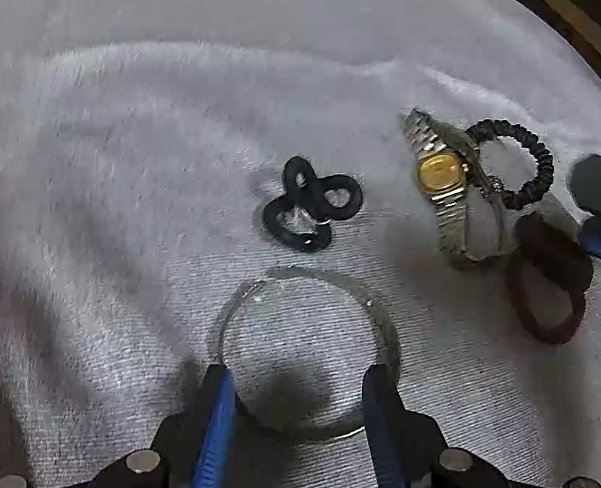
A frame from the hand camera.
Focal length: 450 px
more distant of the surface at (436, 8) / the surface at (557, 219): the surface at (436, 8)
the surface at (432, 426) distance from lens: 8.9 cm
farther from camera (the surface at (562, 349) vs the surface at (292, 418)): the surface at (562, 349)
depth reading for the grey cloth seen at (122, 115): 18.6 cm
